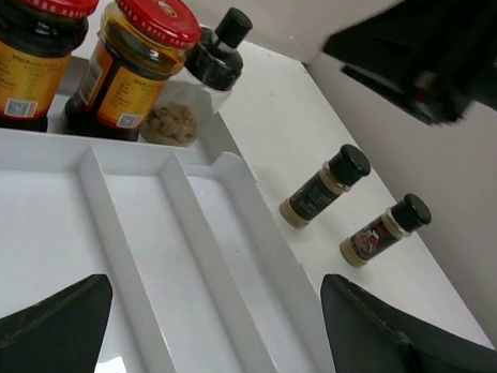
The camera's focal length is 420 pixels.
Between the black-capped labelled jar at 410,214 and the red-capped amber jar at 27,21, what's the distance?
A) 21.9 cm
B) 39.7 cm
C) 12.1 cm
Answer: B) 39.7 cm
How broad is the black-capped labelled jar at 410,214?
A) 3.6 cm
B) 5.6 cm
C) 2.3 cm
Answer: A) 3.6 cm
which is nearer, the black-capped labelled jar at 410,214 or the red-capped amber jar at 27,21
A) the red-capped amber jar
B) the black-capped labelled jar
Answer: A) the red-capped amber jar
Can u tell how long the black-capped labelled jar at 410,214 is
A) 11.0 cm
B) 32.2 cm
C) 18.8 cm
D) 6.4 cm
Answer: A) 11.0 cm
